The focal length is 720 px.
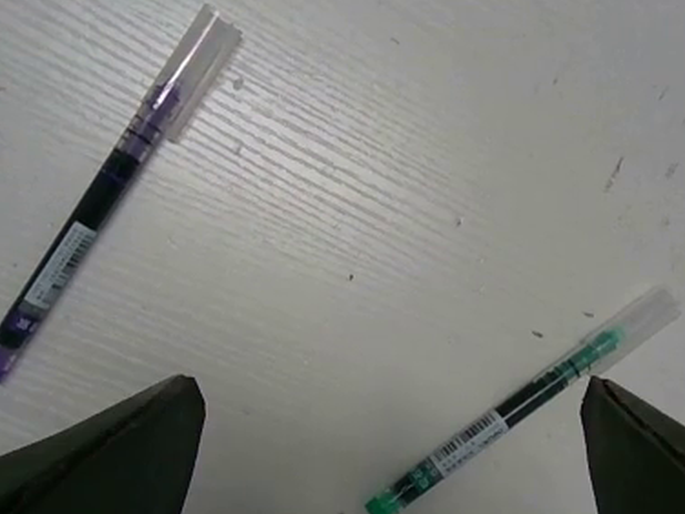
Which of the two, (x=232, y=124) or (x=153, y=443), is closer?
(x=153, y=443)

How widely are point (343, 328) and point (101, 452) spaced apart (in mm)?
152

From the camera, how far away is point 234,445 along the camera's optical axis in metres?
0.249

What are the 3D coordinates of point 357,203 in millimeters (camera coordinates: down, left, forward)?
(-19, -6, 257)

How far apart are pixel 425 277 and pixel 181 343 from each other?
8.8 cm

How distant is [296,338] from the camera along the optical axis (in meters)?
0.253

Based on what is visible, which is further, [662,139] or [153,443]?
[662,139]

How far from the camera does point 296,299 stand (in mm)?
254

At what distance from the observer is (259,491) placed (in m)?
0.250

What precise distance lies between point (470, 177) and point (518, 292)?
0.151 feet

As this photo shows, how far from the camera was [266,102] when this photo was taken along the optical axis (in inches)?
10.05

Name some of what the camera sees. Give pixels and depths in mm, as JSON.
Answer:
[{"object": "purple pen", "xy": [92, 210], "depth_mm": 245}, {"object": "green pen", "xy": [512, 407], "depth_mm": 257}]

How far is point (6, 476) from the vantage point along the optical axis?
0.310 ft

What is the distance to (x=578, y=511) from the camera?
26.2cm

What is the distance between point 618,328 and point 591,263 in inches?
1.10

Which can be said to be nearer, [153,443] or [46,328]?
[153,443]

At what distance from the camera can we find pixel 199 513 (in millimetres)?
247

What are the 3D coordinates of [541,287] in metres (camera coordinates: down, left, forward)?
(0.011, -0.075, 0.263)
